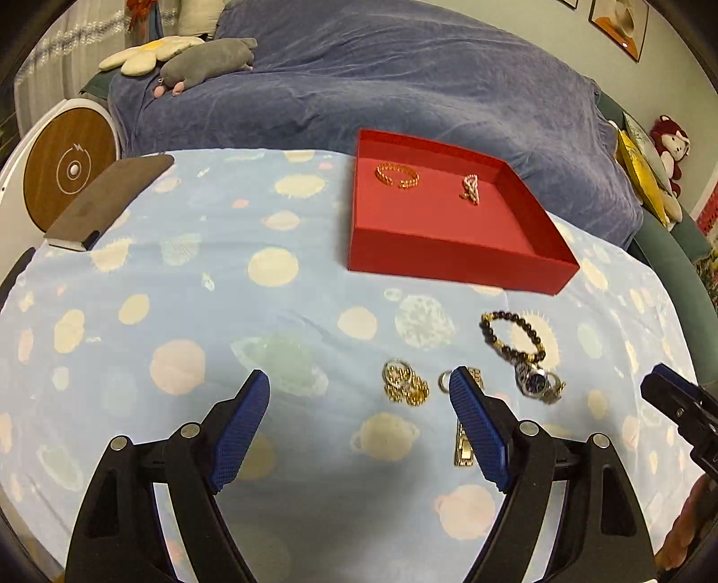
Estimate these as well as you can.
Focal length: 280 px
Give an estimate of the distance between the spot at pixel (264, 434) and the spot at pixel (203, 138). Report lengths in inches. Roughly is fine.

37 inches.

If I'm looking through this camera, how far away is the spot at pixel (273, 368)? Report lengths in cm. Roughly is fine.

18 centimetres.

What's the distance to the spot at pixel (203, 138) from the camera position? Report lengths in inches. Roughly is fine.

27 inches.

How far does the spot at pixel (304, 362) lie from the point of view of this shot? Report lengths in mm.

186 millimetres.

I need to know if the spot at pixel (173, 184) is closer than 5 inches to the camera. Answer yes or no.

No.

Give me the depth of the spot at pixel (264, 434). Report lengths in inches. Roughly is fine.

6 inches.

